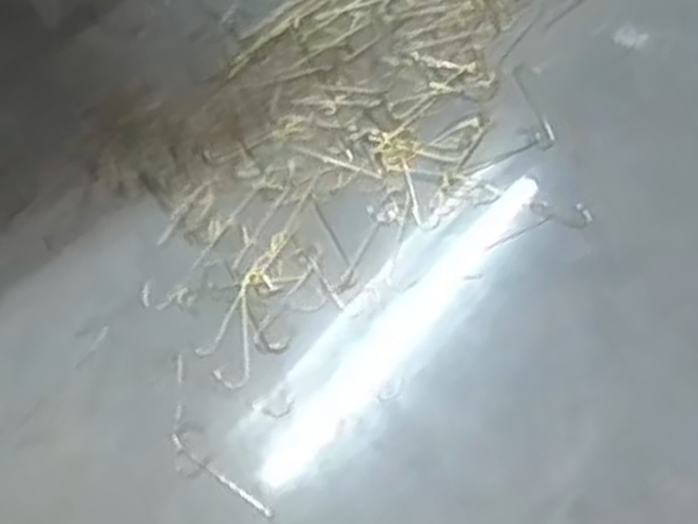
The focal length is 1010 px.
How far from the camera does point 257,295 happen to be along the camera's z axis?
1.592ft

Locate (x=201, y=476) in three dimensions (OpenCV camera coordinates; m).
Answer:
(-0.061, 0.090, 0.426)

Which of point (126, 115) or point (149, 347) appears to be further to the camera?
point (126, 115)

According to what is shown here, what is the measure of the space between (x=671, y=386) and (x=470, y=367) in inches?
3.63

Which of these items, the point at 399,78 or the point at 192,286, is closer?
the point at 192,286

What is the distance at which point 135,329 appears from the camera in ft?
1.560

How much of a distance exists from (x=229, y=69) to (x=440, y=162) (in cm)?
13.9

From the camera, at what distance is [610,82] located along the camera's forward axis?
55.3 centimetres

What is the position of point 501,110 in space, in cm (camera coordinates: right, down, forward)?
(8.4, -8.2, 55.5)

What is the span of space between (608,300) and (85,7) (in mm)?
362

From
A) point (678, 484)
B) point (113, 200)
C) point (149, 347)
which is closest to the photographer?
point (678, 484)

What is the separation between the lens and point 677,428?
427 millimetres

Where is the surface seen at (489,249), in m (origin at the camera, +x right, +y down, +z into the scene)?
(0.069, -0.006, 0.489)

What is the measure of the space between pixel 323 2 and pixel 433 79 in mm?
95

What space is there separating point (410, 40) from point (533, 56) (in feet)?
0.240

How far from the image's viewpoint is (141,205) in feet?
1.734

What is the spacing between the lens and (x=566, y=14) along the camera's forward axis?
0.597m

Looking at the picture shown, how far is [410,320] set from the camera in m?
0.466

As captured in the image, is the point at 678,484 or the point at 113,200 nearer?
the point at 678,484

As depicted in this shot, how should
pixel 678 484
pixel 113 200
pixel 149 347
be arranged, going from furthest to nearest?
pixel 113 200
pixel 149 347
pixel 678 484

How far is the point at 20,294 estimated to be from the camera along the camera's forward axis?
1.630 feet

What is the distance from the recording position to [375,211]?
1.683 ft

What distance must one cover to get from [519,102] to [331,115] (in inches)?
4.01
